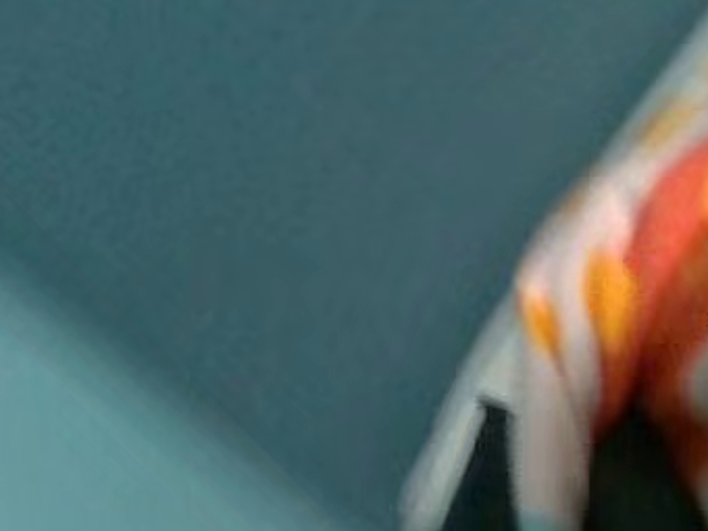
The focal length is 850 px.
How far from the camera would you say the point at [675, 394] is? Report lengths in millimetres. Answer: 72 millimetres
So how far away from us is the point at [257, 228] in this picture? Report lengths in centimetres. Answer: 23.8 centimetres
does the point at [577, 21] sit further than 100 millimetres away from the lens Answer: yes
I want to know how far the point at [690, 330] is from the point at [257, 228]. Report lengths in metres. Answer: 0.174 metres
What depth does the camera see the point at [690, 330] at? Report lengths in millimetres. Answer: 74 millimetres
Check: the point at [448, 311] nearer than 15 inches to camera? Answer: yes
